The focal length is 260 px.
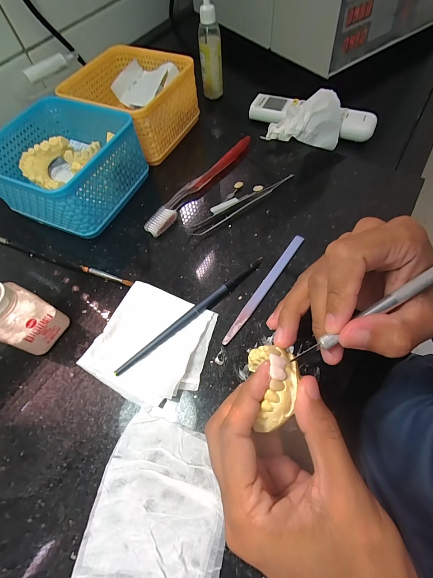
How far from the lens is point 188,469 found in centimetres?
17.6

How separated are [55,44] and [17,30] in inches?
1.92

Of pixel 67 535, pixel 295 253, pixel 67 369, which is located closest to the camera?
pixel 67 535

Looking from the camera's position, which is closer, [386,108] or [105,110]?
[105,110]

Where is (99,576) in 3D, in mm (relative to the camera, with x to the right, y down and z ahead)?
(-74, 181, 151)

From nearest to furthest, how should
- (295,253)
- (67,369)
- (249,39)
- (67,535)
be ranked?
1. (67,535)
2. (67,369)
3. (295,253)
4. (249,39)

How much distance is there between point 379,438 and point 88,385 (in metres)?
0.35

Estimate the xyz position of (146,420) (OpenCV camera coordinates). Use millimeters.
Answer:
(-54, 103, 195)

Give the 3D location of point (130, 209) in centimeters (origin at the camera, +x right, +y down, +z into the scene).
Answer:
(-10.1, -9.1, 31.4)

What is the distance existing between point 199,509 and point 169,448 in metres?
0.04

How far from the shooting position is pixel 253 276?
254 millimetres

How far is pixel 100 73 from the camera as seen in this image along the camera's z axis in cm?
37.1

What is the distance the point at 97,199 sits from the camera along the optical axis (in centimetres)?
27.7

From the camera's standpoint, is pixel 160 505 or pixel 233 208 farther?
pixel 233 208

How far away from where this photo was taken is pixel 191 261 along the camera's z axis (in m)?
0.27

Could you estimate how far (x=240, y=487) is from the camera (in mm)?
117

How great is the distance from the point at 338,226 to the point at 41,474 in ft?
1.11

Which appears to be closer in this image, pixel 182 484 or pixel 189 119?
pixel 182 484

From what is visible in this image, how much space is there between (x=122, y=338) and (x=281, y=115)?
1.235ft

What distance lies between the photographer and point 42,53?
450 mm

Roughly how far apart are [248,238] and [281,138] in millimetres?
156

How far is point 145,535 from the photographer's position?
0.523 ft

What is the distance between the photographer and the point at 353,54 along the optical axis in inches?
16.10
